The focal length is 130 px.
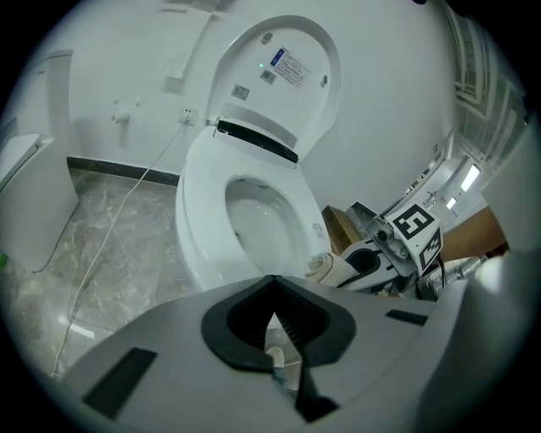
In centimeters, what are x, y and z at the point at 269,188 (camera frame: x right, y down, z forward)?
(-0.5, -8.9, 40.7)

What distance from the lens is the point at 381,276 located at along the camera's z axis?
5.64 inches

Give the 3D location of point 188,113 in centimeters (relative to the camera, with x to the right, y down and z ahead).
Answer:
(-38.6, -47.6, 43.6)

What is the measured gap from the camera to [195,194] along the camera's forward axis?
0.686 feet

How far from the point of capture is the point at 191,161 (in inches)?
8.97

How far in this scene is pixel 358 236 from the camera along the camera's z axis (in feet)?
3.673

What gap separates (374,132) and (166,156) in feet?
4.500

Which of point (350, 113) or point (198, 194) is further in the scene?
point (350, 113)

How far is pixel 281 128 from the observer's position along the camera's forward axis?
42.6cm

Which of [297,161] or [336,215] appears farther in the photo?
[336,215]

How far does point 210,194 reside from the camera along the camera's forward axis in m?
0.230

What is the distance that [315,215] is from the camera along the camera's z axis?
0.368 metres

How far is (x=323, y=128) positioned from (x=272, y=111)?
7.98 inches

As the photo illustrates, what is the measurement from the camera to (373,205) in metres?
1.475

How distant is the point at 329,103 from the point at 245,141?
0.379 metres

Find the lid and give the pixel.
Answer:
(279, 67)

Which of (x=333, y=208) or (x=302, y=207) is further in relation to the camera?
(x=333, y=208)

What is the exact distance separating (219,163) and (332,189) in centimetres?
103.7
